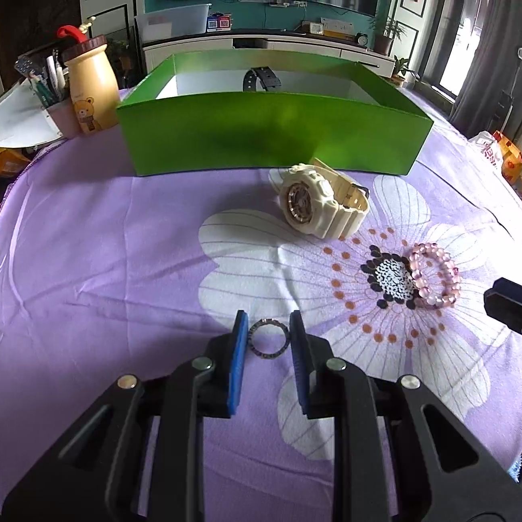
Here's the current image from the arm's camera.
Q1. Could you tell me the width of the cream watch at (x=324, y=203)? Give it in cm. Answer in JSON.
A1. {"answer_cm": 6.1}

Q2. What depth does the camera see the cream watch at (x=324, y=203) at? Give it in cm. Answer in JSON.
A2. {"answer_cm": 14.5}

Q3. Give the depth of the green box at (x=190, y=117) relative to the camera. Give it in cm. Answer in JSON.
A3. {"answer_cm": 15.8}

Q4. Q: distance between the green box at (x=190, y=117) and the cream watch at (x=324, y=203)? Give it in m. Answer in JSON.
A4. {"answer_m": 0.118}

